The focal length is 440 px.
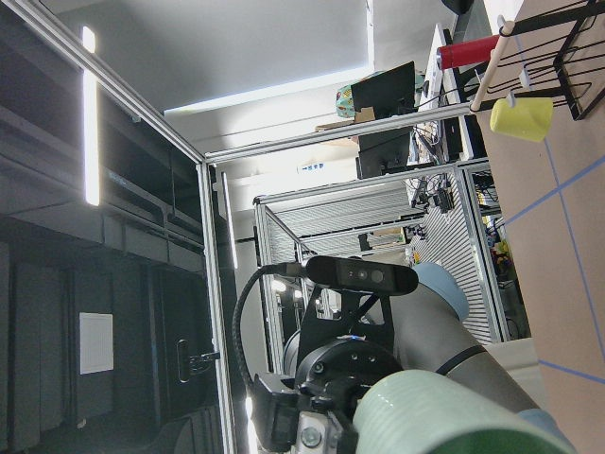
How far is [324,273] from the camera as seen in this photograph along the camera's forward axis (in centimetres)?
33.4

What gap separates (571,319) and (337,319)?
0.881 meters

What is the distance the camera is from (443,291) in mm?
467

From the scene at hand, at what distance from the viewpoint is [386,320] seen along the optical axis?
35.3 centimetres

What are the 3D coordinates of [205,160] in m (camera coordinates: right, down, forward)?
(-0.338, -0.227, 1.519)

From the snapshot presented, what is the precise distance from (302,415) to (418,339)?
223mm

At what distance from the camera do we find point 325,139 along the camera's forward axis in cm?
149.7

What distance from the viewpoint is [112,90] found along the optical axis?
3.568 ft

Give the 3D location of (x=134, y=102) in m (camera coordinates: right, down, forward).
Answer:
(-0.444, -0.324, 1.152)

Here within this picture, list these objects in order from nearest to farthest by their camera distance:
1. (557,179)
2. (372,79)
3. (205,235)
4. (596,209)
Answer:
1. (596,209)
2. (557,179)
3. (205,235)
4. (372,79)

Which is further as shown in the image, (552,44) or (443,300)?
(552,44)

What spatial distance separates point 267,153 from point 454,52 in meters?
0.667

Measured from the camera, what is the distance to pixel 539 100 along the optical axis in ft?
2.429

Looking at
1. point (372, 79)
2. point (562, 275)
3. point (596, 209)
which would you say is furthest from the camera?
point (372, 79)

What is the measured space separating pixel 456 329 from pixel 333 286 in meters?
0.163

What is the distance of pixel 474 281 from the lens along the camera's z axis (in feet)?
6.631

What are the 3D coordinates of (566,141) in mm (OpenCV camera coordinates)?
(524, -167, 864)

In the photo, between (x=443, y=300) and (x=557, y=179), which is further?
(x=557, y=179)

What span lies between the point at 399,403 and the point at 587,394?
102.3 cm

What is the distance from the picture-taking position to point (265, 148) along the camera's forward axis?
1.509 m

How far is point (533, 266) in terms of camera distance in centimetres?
116.4

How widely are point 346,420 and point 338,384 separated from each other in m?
0.049

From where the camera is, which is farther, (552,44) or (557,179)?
(557,179)
